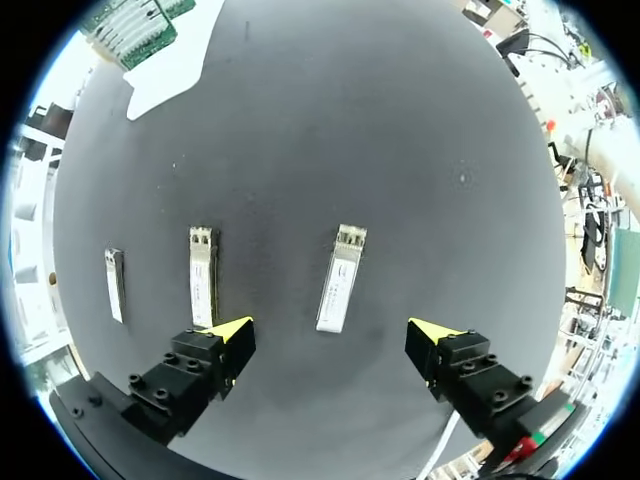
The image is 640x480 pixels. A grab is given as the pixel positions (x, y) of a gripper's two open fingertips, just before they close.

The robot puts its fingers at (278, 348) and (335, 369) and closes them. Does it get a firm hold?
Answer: No

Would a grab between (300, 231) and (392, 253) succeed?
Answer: Yes

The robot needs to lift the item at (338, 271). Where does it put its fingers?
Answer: [[311, 260], [370, 278]]

